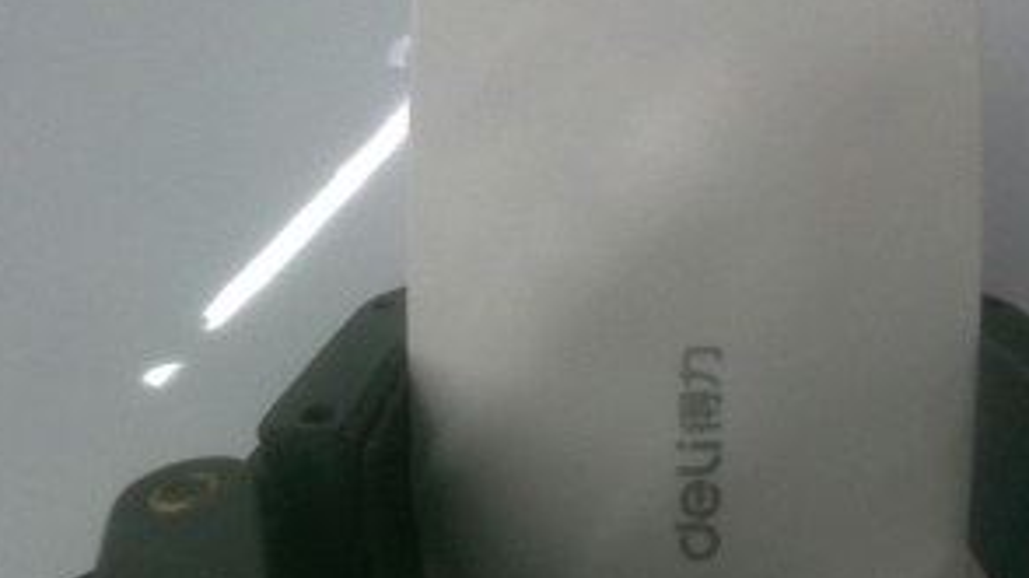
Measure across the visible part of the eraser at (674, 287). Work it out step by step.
Actual size: about 6.3 cm
Opposite edges: (411, 287), (978, 287)
Size in the image = 978 - 411 = 567 px
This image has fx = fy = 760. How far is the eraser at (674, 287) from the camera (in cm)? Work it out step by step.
Distance from the camera = focal length * actual size / size in the image = 760 * 6.3 / 567 = 8.4 cm
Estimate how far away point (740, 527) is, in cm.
8.3
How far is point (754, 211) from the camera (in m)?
0.083
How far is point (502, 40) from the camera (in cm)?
8.4
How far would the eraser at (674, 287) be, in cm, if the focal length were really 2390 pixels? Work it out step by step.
Distance from the camera = focal length * actual size / size in the image = 2390 * 6.3 / 567 = 26.6 cm
